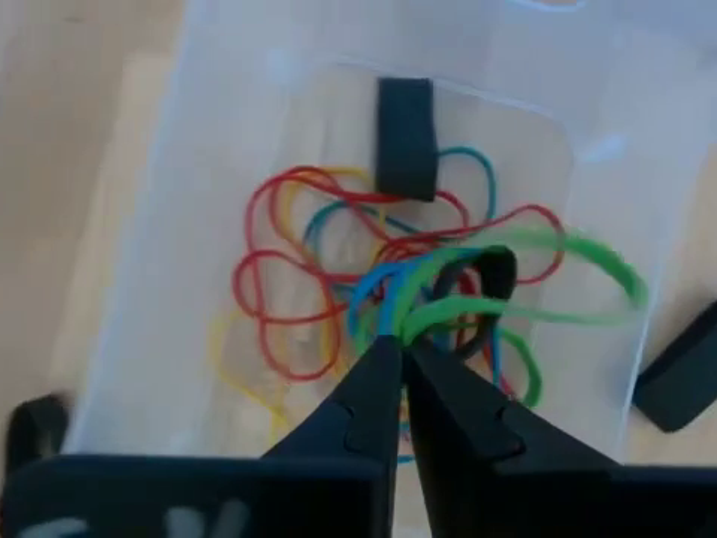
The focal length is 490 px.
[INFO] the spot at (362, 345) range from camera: 167 millimetres
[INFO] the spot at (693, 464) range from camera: 191 millimetres
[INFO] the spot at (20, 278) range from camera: 187 millimetres
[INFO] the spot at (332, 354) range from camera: 183 millimetres
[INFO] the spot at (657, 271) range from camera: 194 millimetres
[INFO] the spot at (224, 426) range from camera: 185 millimetres
